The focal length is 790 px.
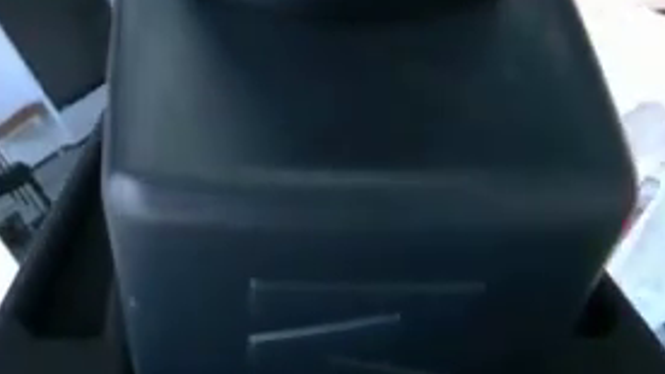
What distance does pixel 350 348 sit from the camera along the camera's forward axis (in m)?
0.066

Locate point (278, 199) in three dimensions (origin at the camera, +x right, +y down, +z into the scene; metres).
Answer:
(-0.004, 0.001, 0.054)

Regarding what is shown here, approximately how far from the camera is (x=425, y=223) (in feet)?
0.182

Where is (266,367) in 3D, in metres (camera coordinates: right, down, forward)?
(-0.006, 0.015, 0.068)

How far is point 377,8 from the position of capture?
6.1 cm

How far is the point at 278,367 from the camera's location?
6.8cm

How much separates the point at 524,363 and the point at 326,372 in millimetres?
17

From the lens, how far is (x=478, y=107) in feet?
0.192

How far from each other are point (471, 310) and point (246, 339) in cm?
1.8

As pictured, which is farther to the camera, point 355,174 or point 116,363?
point 116,363

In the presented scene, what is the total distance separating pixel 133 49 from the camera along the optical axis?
58 millimetres

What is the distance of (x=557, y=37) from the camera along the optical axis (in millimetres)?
63

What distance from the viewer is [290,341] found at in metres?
0.065

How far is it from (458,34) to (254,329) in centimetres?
2.8

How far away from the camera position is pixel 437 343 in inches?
2.64

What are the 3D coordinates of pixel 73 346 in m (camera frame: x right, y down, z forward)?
(-0.025, 0.016, 0.076)

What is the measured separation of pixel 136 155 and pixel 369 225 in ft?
0.055

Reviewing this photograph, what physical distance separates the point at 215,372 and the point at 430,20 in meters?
0.035
